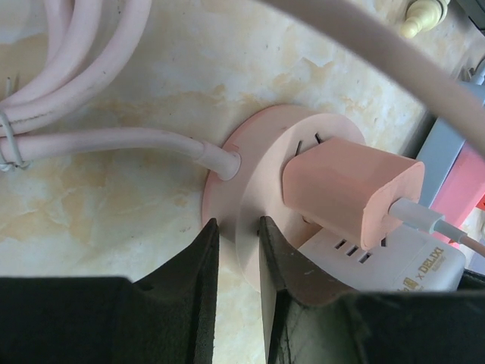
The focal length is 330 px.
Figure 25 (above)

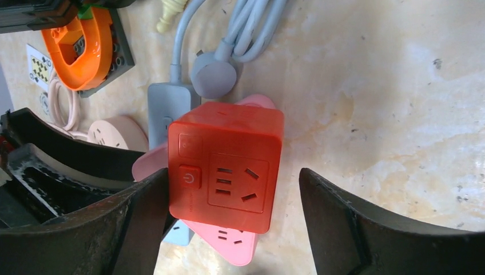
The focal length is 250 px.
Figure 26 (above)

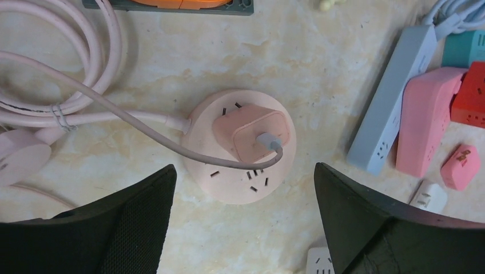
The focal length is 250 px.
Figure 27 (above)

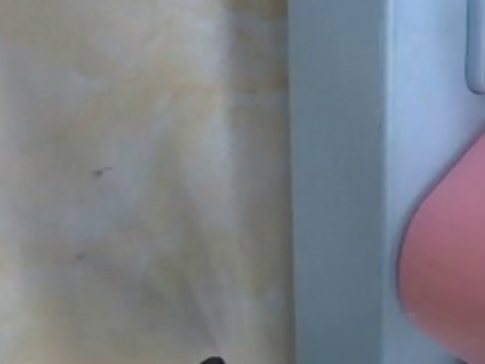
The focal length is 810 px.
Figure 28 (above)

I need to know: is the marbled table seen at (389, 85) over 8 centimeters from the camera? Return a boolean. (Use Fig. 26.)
true
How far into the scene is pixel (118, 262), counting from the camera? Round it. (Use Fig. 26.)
approximately 8 centimeters
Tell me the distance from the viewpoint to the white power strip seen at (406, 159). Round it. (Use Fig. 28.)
approximately 12 centimeters
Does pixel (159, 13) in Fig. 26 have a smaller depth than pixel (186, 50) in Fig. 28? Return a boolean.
false
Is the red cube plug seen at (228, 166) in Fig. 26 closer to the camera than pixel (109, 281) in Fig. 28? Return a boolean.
true
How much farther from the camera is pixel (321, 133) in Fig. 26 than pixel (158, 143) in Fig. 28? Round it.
4 centimeters
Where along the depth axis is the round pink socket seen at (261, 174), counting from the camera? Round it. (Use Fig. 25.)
approximately 14 centimeters
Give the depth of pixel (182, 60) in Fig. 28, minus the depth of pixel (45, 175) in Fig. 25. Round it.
4 centimeters
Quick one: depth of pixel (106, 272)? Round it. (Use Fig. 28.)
approximately 15 centimeters
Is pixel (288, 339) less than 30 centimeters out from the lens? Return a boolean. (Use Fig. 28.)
true
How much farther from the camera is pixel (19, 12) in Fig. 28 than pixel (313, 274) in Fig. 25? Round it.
6 centimeters
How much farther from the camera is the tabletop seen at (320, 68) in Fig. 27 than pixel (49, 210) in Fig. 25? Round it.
14 centimeters
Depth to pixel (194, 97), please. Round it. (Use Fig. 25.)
approximately 14 centimeters
